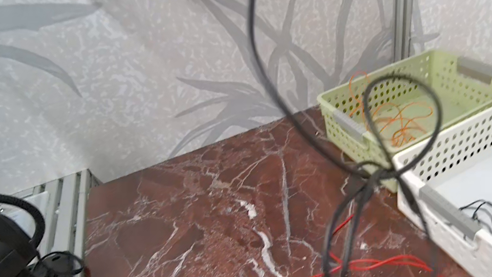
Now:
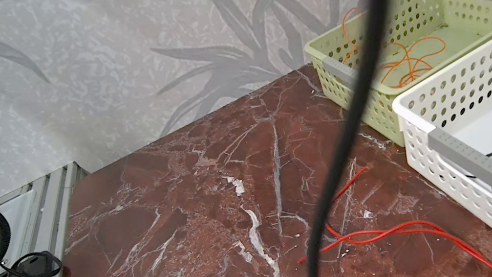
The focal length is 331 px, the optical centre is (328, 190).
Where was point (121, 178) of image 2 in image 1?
[138, 191]
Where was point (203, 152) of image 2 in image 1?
[217, 176]
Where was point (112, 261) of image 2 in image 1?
[133, 265]
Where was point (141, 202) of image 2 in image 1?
[159, 215]
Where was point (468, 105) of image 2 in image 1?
[448, 166]
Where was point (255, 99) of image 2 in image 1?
[264, 132]
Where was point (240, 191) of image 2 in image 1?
[252, 214]
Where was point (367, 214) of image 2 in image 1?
[363, 246]
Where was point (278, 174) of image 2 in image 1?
[286, 203]
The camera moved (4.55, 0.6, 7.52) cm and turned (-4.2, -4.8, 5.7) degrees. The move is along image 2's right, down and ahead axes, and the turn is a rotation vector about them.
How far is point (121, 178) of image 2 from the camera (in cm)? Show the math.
Same point in image 1: (138, 191)
Lens distortion: small
With the camera's turn undone = (138, 191) rotated by (4.2, 4.8, -5.7) degrees = (173, 184)
Parallax in x = 173 - 121 = 52 px
Pixels from centre = 173 - 328 = -155 px
Depth = (focal length · move right - pixels from centre · move ahead) / parallax = (331 · 4.55 - (-155) · 7.52) / 52 = (1506.05 - (-1165.6)) / 52 = 2671.65 / 52 = 51.4 cm
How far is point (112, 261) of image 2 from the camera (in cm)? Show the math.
Same point in image 1: (133, 265)
Lens distortion: small, but non-square pixels can throw off triangulation
Depth ≈ 40.7 cm
